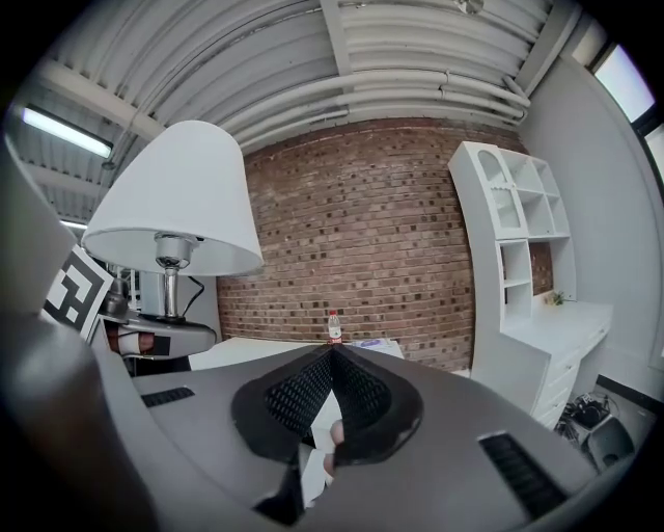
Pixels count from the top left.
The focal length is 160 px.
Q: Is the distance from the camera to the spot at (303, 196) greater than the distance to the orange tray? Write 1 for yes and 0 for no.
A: Not visible
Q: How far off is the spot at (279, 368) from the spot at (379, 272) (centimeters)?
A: 101.2 cm
